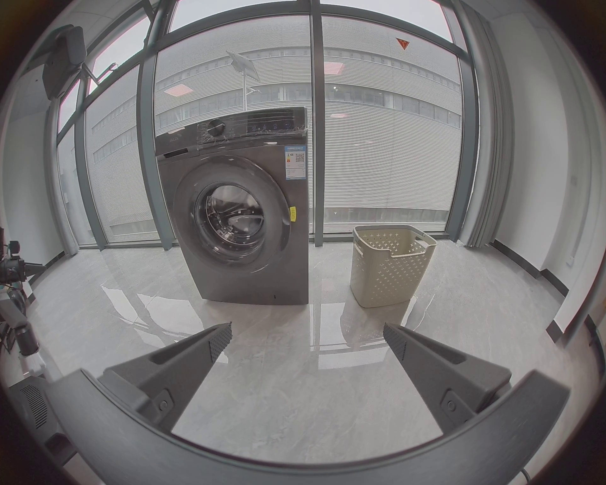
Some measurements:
[request] Which is further into the scene, point (x=337, y=177) or point (x=323, y=391)?
[reply] point (x=337, y=177)
[request] Point (x=438, y=134) or point (x=307, y=285), which one's closer?
[reply] point (x=307, y=285)
[request] Camera distance of point (x=216, y=145), in inches? Just the number.
[reply] 18.1
[request] If I drew a straight line from point (x=438, y=134) to point (x=323, y=391), how long would it be, in inches? Just the number.
[reply] 75.4
